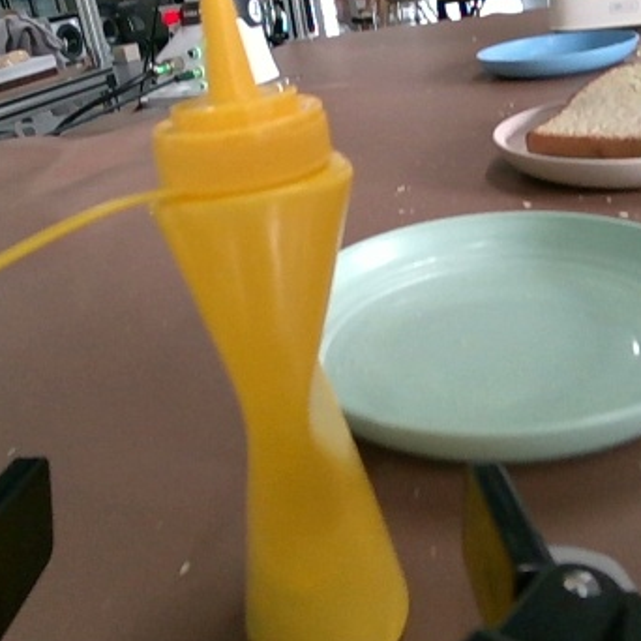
If this photo were rotated 360 degrees, which side would the mint-green plate at column 501, row 334 be on, left or right?
Options: left | right
right
Which direction of camera yaw, left or right, would take the mint-green plate at column 501, row 334 farther from the middle of the image?
Options: right | left
left
